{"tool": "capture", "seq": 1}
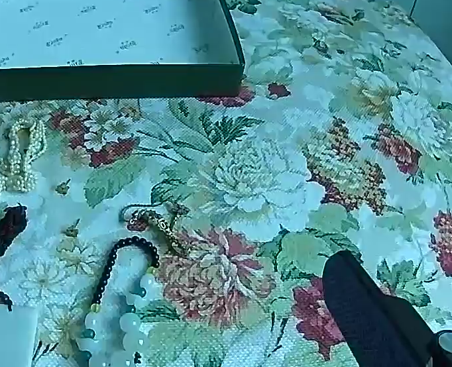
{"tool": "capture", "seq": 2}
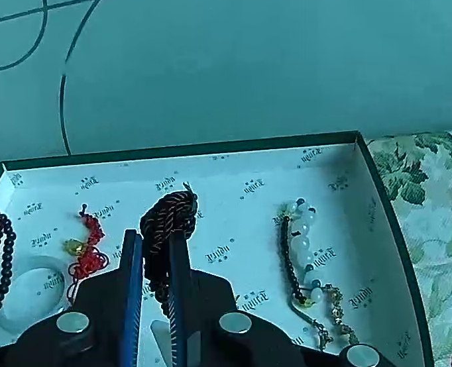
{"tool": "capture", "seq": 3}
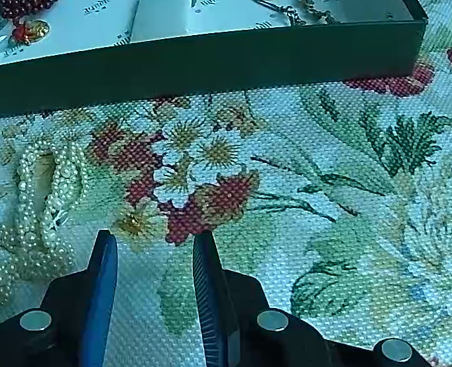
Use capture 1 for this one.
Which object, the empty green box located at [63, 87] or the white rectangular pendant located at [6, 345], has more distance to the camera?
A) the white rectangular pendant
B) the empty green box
B) the empty green box
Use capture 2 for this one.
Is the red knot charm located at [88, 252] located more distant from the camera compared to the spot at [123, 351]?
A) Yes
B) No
A) Yes
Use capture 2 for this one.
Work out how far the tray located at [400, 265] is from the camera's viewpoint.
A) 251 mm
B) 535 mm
A) 251 mm
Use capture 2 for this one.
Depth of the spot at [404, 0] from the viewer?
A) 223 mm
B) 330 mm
B) 330 mm
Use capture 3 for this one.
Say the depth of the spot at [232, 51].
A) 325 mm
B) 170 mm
B) 170 mm
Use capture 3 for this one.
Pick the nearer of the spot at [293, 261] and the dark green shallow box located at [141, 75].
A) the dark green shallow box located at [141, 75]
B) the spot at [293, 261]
B) the spot at [293, 261]
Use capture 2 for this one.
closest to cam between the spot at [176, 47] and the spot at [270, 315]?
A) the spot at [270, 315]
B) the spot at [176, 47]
A) the spot at [270, 315]
